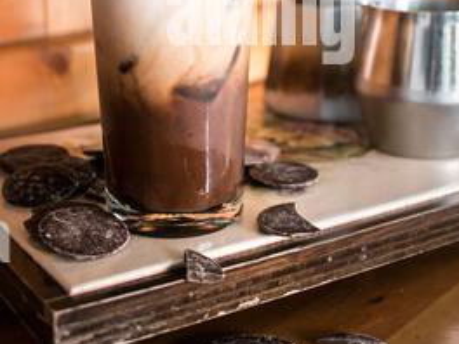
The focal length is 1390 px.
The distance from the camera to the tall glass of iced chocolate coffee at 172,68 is 590 mm.
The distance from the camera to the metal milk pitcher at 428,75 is 686 mm.
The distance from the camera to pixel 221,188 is 608 mm.
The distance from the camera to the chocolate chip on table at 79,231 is 576 mm.
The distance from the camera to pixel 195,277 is 556 mm.
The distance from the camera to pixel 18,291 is 554 mm.
